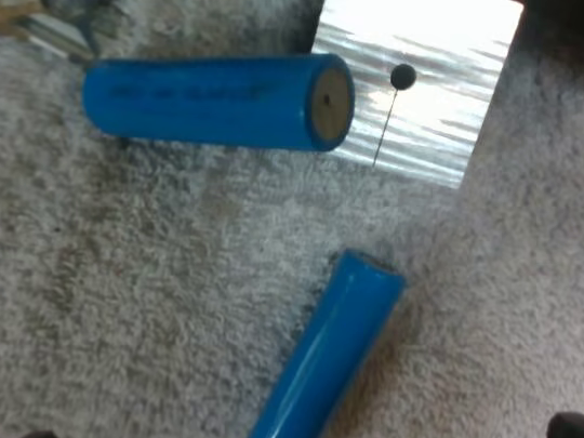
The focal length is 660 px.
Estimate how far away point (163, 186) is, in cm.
16.6
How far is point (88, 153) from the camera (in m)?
0.164
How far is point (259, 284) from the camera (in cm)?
17.3
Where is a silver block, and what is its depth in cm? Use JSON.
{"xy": [422, 95], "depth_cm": 13.5}
